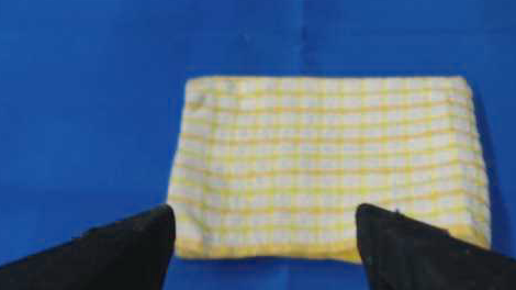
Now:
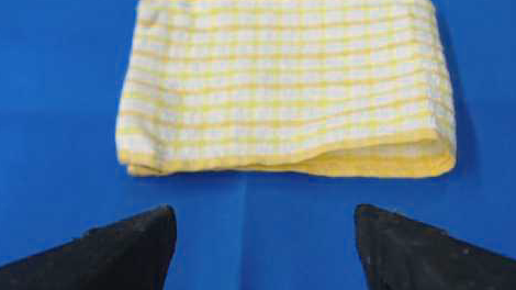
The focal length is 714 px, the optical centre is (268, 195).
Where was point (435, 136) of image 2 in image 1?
[470, 233]
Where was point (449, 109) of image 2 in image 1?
[485, 202]
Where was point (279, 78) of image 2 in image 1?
[320, 164]
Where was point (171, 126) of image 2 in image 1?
[217, 211]
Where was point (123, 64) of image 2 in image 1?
[172, 146]
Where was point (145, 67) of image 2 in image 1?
[192, 150]
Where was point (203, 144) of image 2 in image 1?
[247, 230]
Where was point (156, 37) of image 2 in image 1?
[203, 120]
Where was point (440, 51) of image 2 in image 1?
[477, 139]
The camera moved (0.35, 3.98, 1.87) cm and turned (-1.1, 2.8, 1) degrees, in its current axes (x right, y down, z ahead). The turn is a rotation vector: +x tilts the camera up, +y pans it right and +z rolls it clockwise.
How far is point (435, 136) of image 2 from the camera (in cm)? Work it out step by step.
Same point in image 1: (470, 233)
Lens distortion: small
Corrected for the turn = (470, 233) rotated by (1.1, -2.8, -1) degrees = (433, 216)
Disparity in y = 216 - 136 = 80 px
Pixels from centre = 216 - 195 = 21 px
Depth = (focal length × move down - pixels from centre × move ahead) / disparity = (714 × 3.98 - 21 × 1.87) / 80 = (2841.72 - 39.27) / 80 = 2802.45 / 80 = 35.0 cm
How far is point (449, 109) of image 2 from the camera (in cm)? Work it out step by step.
Same point in image 1: (485, 202)
Lens distortion: small
Corrected for the turn = (485, 202) rotated by (1.1, -2.8, -1) degrees = (447, 185)
Disparity in y = 185 - 109 = 76 px
Pixels from centre = 185 - 195 = -10 px
Depth = (focal length × move down - pixels from centre × move ahead) / disparity = (714 × 3.98 - (-10) × 1.87) / 76 = (2841.72 - (-18.7)) / 76 = 2860.42 / 76 = 37.6 cm
